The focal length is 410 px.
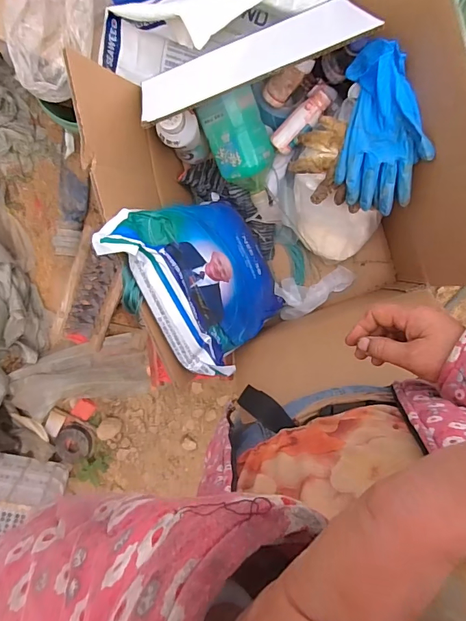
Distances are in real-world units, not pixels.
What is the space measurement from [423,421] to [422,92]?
44.8 cm

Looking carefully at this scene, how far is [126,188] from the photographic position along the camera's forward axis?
610 mm

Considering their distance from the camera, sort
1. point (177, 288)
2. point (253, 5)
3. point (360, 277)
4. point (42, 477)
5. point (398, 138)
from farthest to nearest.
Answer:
1. point (42, 477)
2. point (360, 277)
3. point (253, 5)
4. point (398, 138)
5. point (177, 288)

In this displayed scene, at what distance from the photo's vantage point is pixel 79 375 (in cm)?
128.4

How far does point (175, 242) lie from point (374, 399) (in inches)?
12.66

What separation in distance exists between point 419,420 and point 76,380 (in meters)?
1.125

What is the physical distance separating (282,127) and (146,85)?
22.9cm

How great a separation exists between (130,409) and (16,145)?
35.88 inches

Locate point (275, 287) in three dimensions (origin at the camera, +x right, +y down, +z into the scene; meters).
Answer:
(0.084, -0.045, 0.810)

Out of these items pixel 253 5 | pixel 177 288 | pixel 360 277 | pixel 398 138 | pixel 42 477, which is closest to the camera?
pixel 177 288

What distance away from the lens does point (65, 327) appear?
1060 mm

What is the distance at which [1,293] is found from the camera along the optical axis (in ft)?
3.971

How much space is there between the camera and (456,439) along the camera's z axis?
0.287 meters

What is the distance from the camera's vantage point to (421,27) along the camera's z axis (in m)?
0.520

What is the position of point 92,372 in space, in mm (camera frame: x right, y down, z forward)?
(-438, 194, 1294)

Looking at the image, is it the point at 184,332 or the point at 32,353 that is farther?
the point at 32,353

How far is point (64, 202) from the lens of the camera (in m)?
1.310

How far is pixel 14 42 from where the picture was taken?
0.872m

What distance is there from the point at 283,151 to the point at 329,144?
12.5cm

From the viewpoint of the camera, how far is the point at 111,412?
136.9 centimetres

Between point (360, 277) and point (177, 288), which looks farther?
point (360, 277)

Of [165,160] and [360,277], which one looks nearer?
[165,160]

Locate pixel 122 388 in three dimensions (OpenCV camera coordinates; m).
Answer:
(-0.357, 0.253, 1.334)
